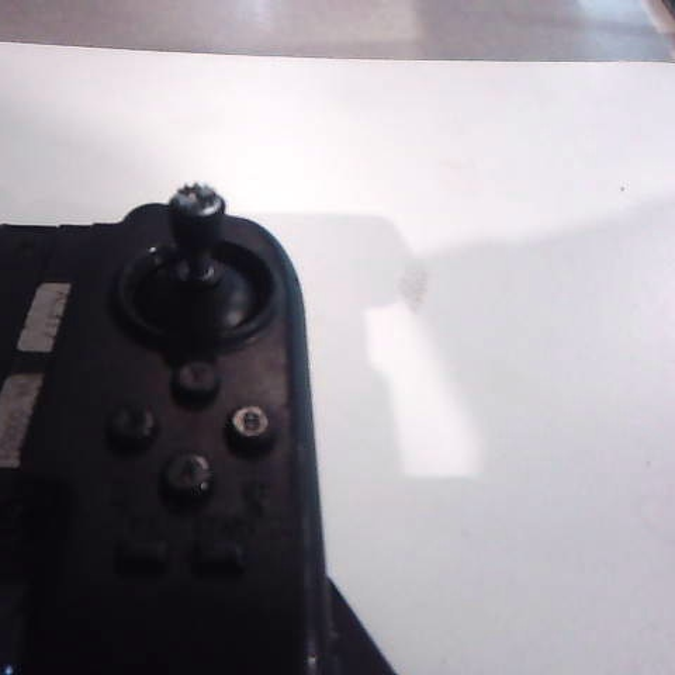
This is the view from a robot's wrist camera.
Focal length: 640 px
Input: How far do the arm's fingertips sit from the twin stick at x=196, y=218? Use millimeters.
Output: 54 mm
